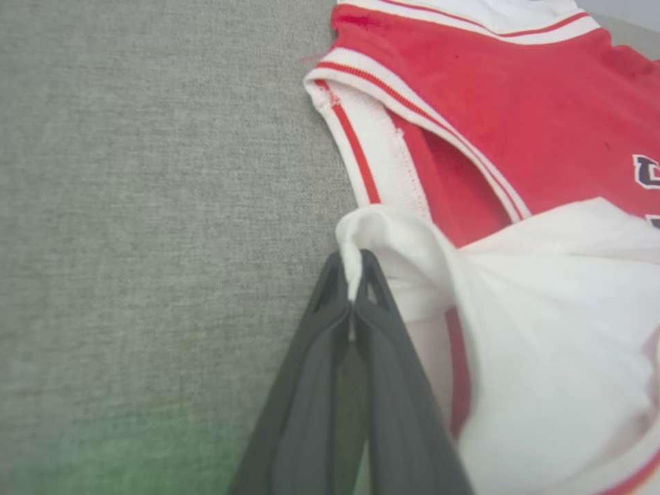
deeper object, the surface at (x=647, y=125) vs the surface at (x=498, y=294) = surface at (x=647, y=125)
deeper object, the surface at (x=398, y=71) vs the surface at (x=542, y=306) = surface at (x=398, y=71)
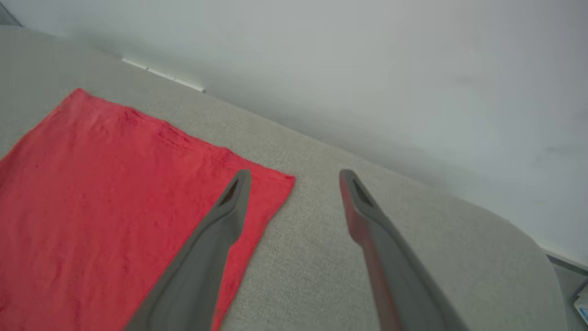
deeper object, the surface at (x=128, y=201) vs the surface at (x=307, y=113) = surface at (x=307, y=113)
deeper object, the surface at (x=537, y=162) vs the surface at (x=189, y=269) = surface at (x=537, y=162)
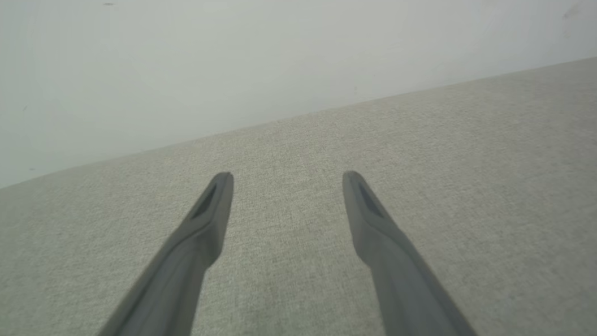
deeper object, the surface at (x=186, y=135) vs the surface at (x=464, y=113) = surface at (x=186, y=135)
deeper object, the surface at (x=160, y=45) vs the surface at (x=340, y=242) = surface at (x=160, y=45)
